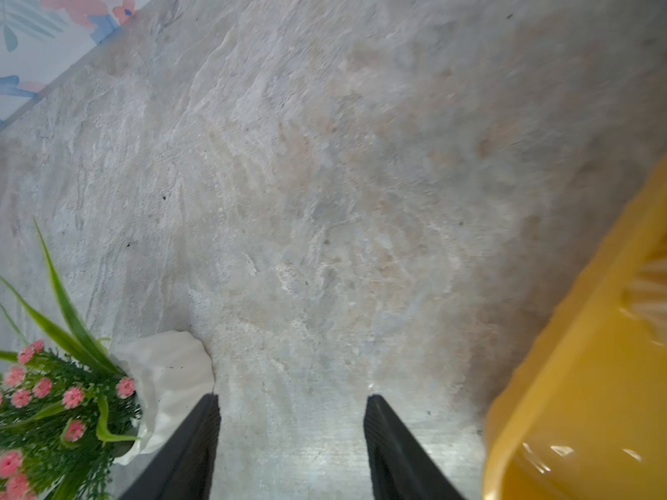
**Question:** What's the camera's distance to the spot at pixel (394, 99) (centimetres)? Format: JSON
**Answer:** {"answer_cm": 24.8}

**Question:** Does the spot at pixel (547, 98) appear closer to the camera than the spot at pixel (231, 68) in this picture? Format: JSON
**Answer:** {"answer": true}

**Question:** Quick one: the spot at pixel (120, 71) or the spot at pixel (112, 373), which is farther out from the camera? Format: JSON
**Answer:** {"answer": "spot at pixel (120, 71)"}

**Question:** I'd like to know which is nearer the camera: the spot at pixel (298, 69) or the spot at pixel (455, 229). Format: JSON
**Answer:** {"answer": "spot at pixel (455, 229)"}

